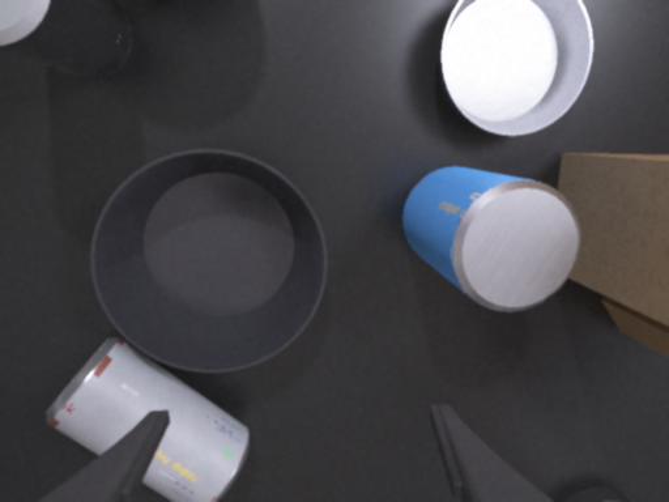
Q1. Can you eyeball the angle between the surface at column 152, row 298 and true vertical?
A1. 29°.

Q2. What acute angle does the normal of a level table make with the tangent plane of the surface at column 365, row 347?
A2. 90°.

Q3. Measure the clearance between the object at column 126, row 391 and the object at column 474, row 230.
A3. 18 cm.

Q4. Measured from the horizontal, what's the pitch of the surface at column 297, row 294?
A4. 68°.

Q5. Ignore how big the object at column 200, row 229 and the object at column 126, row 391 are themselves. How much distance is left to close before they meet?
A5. 2 cm.

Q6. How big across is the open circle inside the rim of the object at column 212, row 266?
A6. 14 cm.

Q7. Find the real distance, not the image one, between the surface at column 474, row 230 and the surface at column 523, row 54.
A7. 16 cm.

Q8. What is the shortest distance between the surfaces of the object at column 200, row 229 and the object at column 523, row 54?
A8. 12 cm.

